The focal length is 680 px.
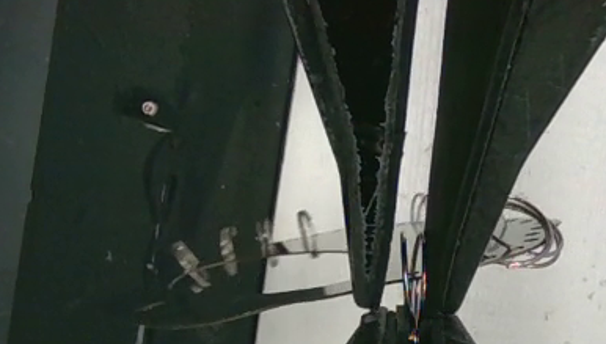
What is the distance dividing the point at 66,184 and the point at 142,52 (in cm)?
8.5

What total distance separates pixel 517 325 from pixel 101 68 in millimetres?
285

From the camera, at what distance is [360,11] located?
0.098 meters

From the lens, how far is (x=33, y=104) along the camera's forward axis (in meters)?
0.415

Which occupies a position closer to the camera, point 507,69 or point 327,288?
point 507,69

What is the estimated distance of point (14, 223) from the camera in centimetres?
41.0

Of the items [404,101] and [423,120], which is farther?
[423,120]

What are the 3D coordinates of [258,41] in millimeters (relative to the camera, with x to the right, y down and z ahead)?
(-24, -74, 413)

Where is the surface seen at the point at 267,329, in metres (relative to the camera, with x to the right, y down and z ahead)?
(-0.020, 0.092, 0.402)

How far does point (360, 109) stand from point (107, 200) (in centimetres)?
32.3

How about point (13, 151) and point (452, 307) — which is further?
point (13, 151)

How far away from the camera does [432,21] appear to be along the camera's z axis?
1.380 feet

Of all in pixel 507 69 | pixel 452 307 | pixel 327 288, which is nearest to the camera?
pixel 507 69

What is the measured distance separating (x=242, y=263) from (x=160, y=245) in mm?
46

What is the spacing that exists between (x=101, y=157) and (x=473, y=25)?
334 millimetres

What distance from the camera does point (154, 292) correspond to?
0.403 m

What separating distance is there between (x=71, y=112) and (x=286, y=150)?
4.70 inches

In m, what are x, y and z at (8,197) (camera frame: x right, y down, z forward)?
(-0.160, 0.015, 0.411)

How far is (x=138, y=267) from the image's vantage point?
15.92 inches

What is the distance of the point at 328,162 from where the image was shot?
40.9 cm

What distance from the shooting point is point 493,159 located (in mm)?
110

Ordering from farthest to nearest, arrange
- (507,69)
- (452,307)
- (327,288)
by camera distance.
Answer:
(327,288) → (452,307) → (507,69)

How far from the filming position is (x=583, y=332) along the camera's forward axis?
0.399 m
